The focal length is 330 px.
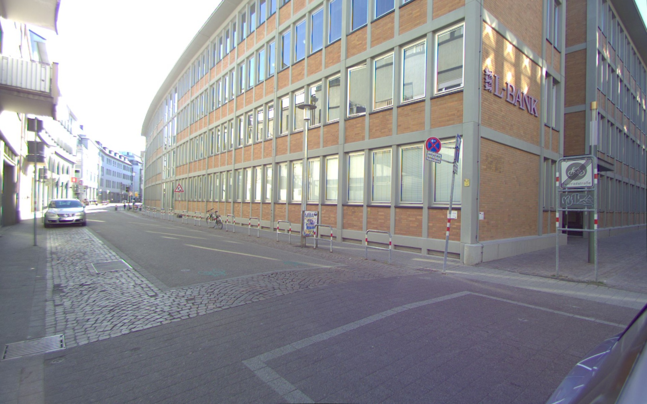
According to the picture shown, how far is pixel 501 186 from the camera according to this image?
10303mm

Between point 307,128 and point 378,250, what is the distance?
21.8 ft

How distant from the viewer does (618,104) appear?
20.4m

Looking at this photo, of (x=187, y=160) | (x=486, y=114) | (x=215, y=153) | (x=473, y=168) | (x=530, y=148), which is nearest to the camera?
(x=473, y=168)

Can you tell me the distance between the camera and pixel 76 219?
17388 millimetres

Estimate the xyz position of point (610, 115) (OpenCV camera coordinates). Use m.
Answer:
(16.43, -4.49, 18.87)

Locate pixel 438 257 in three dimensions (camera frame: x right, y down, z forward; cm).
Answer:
(344, 164, 963)

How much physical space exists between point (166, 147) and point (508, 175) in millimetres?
35817

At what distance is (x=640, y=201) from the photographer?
2498 centimetres

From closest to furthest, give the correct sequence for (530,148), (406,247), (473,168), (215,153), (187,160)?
(473,168) < (406,247) < (530,148) < (215,153) < (187,160)

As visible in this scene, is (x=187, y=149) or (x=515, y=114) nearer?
(x=515, y=114)

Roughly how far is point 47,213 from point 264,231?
1094cm

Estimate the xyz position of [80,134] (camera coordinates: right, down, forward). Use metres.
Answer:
(-55.65, -14.27, 78.08)

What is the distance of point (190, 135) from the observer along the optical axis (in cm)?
2889

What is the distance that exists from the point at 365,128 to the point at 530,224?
6.68m

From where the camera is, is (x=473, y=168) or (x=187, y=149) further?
(x=187, y=149)

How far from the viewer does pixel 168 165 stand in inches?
1478

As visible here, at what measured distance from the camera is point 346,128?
1300 centimetres

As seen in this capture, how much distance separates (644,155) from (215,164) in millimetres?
33315

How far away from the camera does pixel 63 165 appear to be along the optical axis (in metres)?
54.7

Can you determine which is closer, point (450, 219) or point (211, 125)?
point (450, 219)

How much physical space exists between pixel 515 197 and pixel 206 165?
68.5ft

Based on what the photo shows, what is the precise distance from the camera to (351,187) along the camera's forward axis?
12958mm
